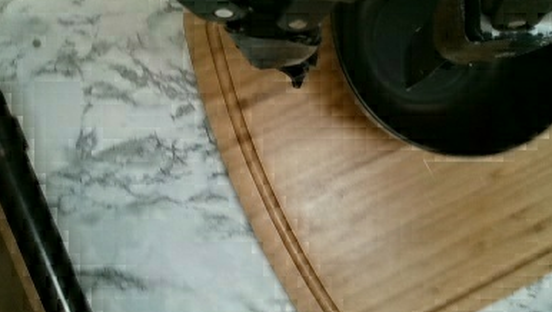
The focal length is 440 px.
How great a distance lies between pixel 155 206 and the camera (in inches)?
12.95

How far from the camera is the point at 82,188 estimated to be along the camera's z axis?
1.065ft

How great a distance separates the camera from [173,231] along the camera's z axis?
33.0 centimetres

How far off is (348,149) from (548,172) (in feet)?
0.521

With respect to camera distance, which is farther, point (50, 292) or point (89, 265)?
point (89, 265)

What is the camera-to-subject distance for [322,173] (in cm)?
32.2

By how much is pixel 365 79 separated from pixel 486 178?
12.3 cm

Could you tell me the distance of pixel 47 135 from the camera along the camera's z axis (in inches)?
12.70

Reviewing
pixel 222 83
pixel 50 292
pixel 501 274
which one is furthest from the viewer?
pixel 501 274

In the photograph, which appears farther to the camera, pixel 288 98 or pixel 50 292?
pixel 288 98

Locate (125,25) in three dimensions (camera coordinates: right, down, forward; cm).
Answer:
(-11.1, -9.7, 32.7)

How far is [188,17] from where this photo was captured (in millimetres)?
311

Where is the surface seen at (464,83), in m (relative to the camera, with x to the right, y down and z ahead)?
(0.140, -0.054, 0.330)

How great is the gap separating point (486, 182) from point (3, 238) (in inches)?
13.83

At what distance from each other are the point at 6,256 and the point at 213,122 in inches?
6.60

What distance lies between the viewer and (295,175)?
1.051 ft

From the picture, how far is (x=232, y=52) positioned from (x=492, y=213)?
0.753ft

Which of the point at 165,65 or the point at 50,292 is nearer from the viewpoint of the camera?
the point at 50,292

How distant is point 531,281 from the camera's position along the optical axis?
0.341 metres

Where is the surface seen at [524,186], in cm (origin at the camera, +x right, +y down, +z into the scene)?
(19.0, 2.4, 33.9)

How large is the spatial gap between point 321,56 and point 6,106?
20.2 cm

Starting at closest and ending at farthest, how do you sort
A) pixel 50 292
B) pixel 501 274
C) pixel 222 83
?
1. pixel 50 292
2. pixel 222 83
3. pixel 501 274

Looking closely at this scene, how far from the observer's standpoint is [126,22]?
32.7 cm
